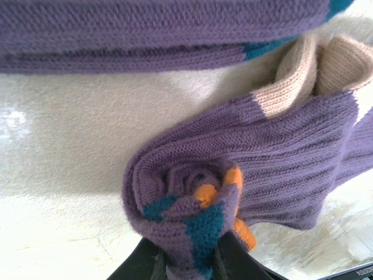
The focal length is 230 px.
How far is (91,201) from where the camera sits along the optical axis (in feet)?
0.31

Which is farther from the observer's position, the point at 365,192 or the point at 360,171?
the point at 365,192

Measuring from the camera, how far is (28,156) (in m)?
0.08

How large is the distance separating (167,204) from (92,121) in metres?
0.04

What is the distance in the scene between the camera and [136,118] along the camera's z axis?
82 millimetres

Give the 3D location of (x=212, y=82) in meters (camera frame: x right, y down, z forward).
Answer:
(0.011, -0.021, 0.084)

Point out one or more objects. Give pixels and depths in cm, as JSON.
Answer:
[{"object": "sock", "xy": [187, 204], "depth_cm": 7.0}]

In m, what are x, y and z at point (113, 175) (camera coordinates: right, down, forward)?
(-0.028, 0.015, 0.091)

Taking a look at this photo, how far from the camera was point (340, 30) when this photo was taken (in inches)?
3.60

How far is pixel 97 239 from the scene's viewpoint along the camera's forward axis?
10.7cm

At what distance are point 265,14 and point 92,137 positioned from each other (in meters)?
0.07

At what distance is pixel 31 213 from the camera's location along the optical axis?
8.8cm

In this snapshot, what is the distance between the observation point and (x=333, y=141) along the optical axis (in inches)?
3.44

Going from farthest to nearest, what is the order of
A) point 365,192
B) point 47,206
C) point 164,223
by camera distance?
1. point 365,192
2. point 47,206
3. point 164,223

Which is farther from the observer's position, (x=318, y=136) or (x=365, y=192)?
(x=365, y=192)

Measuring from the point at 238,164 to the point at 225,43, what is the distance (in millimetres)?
49

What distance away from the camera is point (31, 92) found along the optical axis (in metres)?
0.07

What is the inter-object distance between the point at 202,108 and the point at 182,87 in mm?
13
